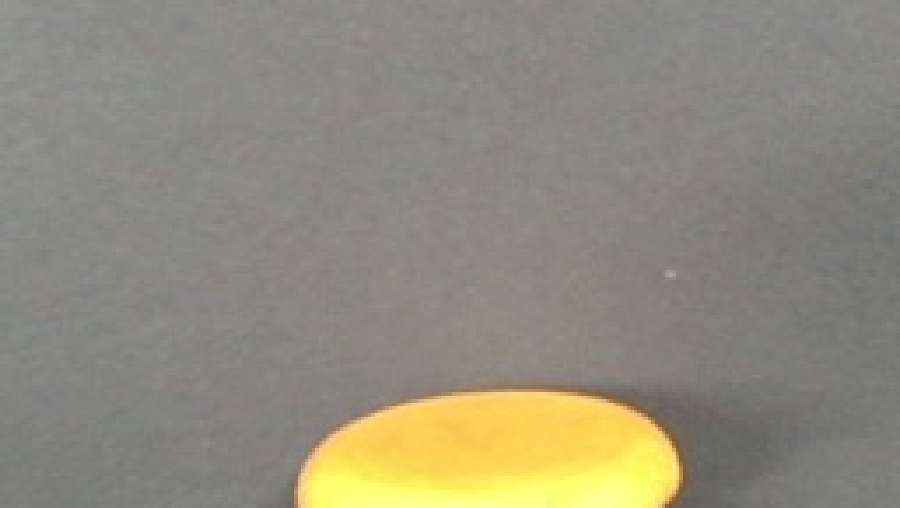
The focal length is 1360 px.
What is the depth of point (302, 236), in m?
0.160
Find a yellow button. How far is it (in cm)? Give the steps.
Position in the image: (488, 481)
Edges: (295, 485), (681, 485)
Apparent size = 681 − 295 = 386 px
Real size ≈ 4.0 cm
Distance from the camera = focal length × real size ÷ apparent size = 1360 × 4.0 ÷ 386 = 14.1 cm
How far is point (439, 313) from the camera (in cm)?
16.0
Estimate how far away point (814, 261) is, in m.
0.158
